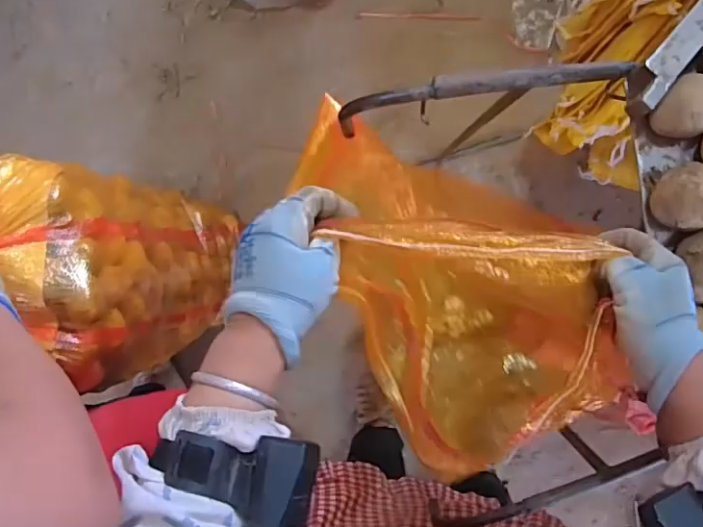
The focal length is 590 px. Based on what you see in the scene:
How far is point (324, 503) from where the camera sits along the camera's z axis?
2.190 ft

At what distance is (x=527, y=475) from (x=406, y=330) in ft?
2.632

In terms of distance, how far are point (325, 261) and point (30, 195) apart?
378 mm

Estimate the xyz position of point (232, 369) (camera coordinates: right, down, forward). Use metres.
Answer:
(-0.077, 0.068, 0.372)

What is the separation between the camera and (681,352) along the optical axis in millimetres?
315

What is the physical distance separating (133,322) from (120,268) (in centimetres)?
7.5

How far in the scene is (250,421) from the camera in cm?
34.7

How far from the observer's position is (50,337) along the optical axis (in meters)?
0.561

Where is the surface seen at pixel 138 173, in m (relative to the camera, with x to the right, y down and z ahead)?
(-0.441, -0.178, 1.152)

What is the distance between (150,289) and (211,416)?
1.401ft

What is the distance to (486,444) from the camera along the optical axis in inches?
17.10

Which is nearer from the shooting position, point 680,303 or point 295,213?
point 680,303

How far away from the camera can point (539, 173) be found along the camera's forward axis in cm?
113.7

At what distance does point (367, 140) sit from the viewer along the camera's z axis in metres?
0.508

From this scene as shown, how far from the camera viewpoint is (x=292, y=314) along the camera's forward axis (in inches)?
14.66

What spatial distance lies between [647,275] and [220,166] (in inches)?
37.14

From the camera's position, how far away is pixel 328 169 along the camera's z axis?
519mm

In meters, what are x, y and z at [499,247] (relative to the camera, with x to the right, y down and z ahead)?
(0.096, -0.010, 0.374)

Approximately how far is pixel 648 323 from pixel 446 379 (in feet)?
0.615
